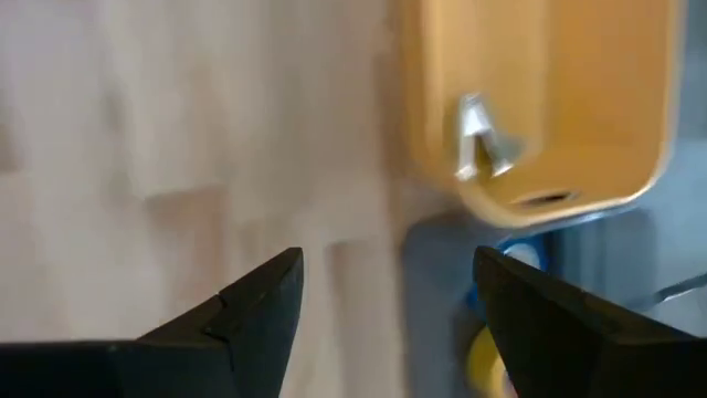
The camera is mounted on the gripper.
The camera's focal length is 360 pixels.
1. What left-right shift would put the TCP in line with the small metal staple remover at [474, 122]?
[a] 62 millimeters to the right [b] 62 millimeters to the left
a
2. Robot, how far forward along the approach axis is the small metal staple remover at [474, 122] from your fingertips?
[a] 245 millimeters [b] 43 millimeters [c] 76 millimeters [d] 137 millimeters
d
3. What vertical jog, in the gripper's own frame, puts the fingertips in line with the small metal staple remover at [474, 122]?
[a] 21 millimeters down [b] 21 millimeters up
b
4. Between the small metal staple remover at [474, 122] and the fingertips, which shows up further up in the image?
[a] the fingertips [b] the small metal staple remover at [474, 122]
b
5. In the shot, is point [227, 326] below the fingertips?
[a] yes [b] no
a
